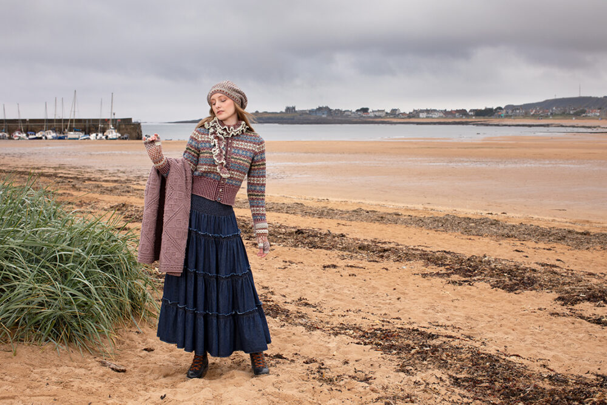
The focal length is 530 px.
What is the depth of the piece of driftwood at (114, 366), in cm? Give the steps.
Edge pixels: (98, 361), (126, 371)
Real span ~ 21.5 cm
Apparent span = sqrt((126 - 98)**2 + (371 - 361)**2) = 30 px
Depth = focal length * real span / apparent span = 530 * 21.5 / 30 = 379.8 cm
